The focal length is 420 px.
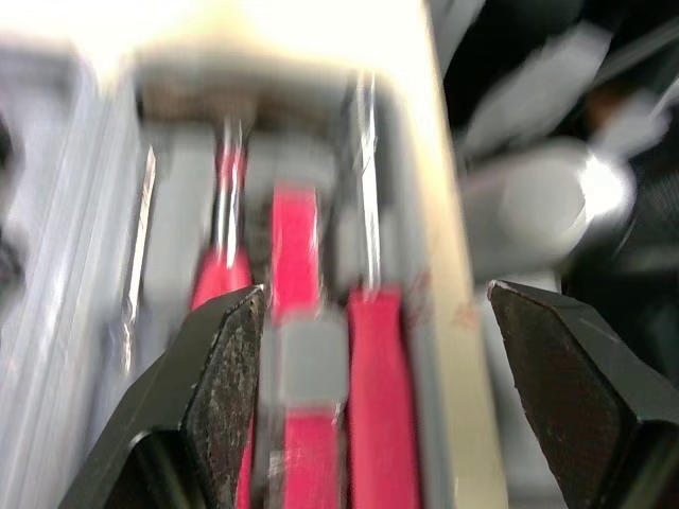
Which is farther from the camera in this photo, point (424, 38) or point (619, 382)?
point (424, 38)

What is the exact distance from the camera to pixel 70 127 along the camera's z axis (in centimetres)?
14.2

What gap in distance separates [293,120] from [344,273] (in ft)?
0.219

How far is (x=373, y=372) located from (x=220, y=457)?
73mm

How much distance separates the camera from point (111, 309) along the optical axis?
124 mm

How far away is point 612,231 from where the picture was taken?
0.930ft

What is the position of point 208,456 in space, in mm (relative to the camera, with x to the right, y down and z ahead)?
(-21, 31, 64)

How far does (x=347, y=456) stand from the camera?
0.125m

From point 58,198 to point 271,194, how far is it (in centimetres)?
6.8

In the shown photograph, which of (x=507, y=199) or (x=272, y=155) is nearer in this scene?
(x=272, y=155)

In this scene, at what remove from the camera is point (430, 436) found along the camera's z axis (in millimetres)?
133

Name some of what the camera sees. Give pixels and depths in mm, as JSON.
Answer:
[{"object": "screwdriver handles", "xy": [292, 255], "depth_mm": 141}]

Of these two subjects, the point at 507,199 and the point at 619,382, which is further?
the point at 507,199

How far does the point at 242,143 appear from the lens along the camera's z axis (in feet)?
0.512

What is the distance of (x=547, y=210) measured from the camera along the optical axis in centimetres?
28.6

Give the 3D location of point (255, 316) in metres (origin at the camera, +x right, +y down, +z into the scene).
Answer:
(-0.020, 0.014, 0.098)

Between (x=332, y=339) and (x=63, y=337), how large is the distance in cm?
7.9

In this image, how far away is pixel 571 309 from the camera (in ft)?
0.254
